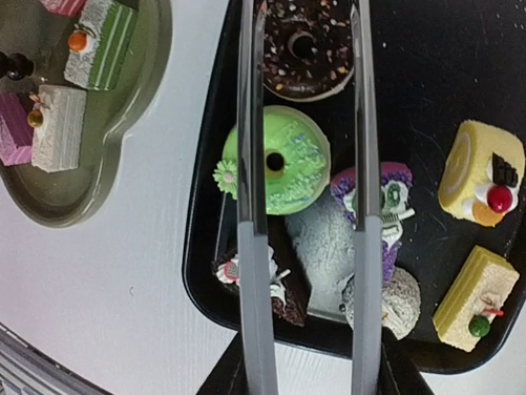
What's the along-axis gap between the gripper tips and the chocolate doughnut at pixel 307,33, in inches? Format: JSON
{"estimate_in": 6.1}

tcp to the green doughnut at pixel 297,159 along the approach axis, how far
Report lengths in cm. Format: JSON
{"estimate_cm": 12.6}

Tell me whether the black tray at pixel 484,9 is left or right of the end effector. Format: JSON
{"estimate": "right"}

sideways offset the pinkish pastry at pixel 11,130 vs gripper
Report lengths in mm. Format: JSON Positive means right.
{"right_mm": -261}

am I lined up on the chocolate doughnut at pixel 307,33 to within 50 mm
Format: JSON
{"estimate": false}

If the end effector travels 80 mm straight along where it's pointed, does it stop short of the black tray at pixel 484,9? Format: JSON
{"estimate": true}

